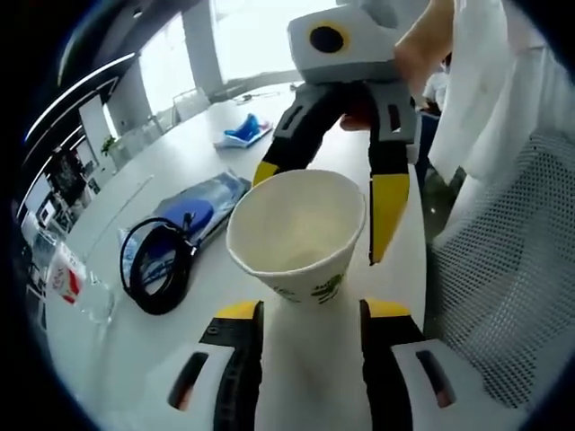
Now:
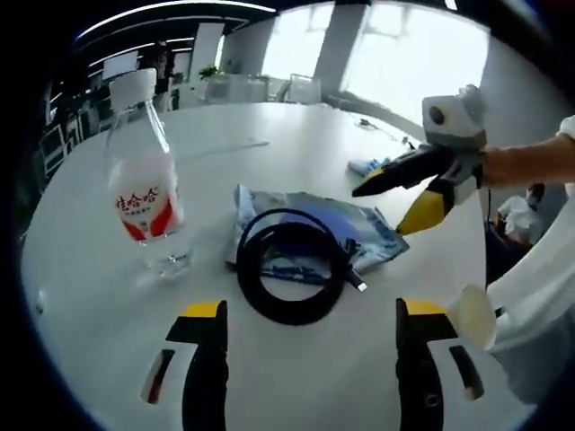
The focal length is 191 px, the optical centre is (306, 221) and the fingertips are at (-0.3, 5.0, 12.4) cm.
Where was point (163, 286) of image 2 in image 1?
[109, 331]
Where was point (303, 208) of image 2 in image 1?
[159, 214]
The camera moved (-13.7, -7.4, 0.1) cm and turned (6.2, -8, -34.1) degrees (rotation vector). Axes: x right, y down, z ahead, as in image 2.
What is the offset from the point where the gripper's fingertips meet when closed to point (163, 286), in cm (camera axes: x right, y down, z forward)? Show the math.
Match in image 1: (109, 331)
Lens distortion: too large to triangulate
Depth by eye ≈ 13.9 cm
Right of the camera ≈ -14.0 cm
Down from the camera ≈ 6.4 cm
From the fingertips = (right, down, depth) - fingertips = (-14.0, 6.4, 13.9) - (-0.3, 5.0, 12.4) = (-13.7, 1.4, 1.5) cm
Between the fingers? no
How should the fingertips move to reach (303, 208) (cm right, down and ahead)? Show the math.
Match in image 1: (159, 214)
Lens distortion: too large to triangulate
Depth by eye ≈ 25.2 cm
Right of the camera = (x - centre x) · depth / focal length = (303 - 306) · 25.2 / 191 = -0.4 cm
Down from the camera = (y - centre y) · depth / focal length = (208 - 221) · 25.2 / 191 = -1.7 cm
From the fingertips = (right, down, depth) - fingertips = (-0.4, -1.7, 25.2) - (-0.3, 5.0, 12.4) = (-0.1, -6.7, 12.8) cm
Between the fingers? no
